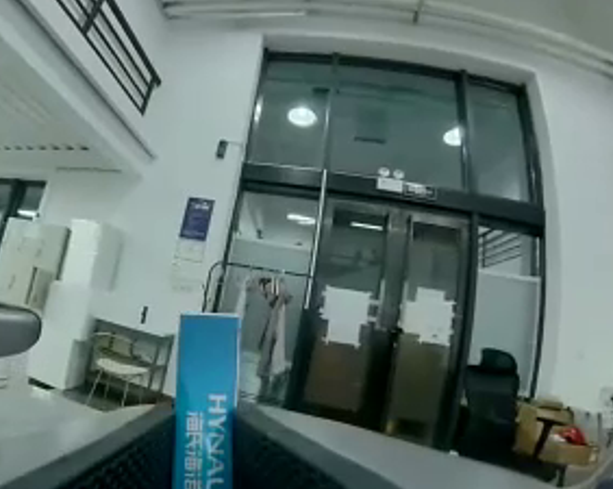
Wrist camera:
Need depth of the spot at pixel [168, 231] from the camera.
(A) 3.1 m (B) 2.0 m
(A) 3.1 m

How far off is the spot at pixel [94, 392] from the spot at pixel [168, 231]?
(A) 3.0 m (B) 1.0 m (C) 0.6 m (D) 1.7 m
(D) 1.7 m

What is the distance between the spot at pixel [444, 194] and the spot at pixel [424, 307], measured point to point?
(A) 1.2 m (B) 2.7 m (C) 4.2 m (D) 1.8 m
(A) 1.2 m

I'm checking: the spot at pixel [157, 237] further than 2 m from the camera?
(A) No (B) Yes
(B) Yes

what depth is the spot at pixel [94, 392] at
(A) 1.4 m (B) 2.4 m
(B) 2.4 m

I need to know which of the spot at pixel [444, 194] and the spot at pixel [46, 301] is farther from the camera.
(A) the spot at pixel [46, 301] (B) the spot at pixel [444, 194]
(B) the spot at pixel [444, 194]

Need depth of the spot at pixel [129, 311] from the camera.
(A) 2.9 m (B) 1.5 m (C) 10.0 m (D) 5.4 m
(A) 2.9 m

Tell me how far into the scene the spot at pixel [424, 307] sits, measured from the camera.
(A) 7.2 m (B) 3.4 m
(B) 3.4 m

